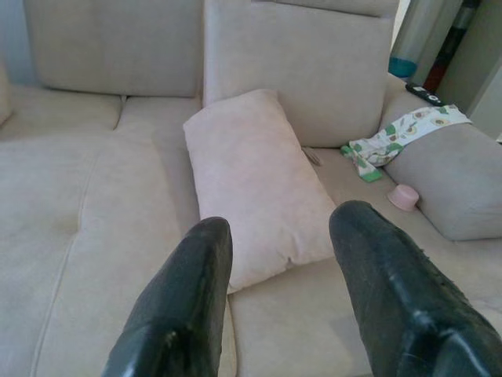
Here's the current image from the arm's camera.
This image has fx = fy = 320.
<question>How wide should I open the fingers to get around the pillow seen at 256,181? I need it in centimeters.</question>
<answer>Roughly 25.5 centimeters</answer>
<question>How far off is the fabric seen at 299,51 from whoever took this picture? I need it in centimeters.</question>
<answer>Roughly 92.7 centimeters</answer>
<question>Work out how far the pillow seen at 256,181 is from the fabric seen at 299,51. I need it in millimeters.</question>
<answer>Roughly 495 millimeters</answer>
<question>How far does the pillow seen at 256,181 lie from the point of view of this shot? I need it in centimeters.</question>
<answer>Roughly 64.1 centimeters</answer>
